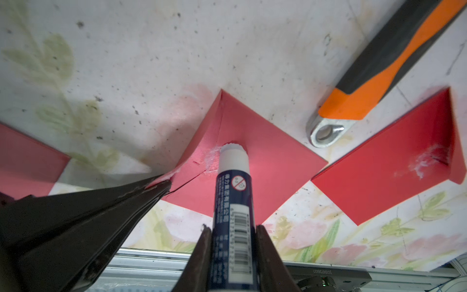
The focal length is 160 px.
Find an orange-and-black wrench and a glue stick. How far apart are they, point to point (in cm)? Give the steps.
Orange-and-black wrench: at (422, 18), depth ~ 7.9 cm
Glue stick: at (232, 271), depth ~ 6.9 cm
Offset across the image ~ 14.1 cm
Depth offset = 7.9 - 6.9 = 1.0 cm
Total distance = sqrt(offset across the image**2 + depth offset**2) = sqrt(14.1**2 + 1.0**2) = 14.1 cm
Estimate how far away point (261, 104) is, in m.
0.111
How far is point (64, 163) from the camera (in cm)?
12.6
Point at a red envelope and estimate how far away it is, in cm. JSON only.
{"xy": [284, 164], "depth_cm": 14.0}
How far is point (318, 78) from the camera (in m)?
0.105
